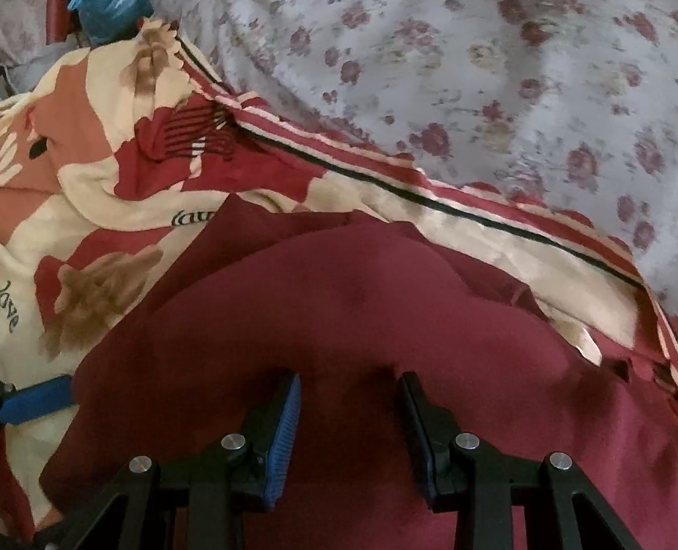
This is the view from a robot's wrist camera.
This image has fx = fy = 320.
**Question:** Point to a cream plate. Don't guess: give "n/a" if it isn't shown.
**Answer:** n/a

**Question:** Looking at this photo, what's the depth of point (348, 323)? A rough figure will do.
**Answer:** about 12 centimetres

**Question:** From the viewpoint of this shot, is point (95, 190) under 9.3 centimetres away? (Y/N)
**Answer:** N

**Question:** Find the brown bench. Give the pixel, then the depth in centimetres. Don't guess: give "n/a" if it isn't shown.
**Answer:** n/a

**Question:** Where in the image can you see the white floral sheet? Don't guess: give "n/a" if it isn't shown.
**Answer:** (495, 64)

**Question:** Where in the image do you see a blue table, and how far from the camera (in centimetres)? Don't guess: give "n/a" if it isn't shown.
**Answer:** n/a

